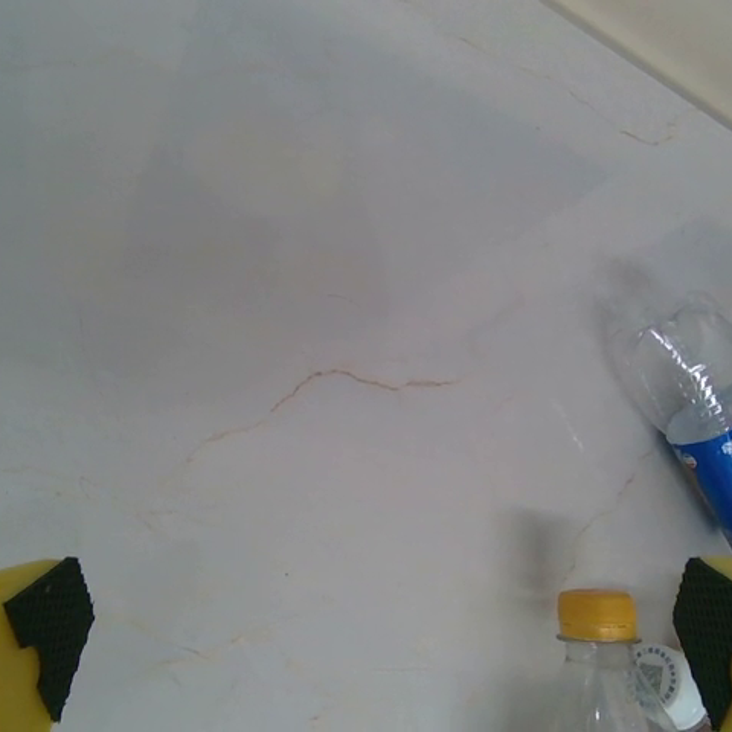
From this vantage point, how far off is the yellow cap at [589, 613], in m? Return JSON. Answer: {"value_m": 0.23}
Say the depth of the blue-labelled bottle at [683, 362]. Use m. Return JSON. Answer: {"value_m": 0.31}
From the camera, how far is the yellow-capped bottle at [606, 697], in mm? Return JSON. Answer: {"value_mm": 235}
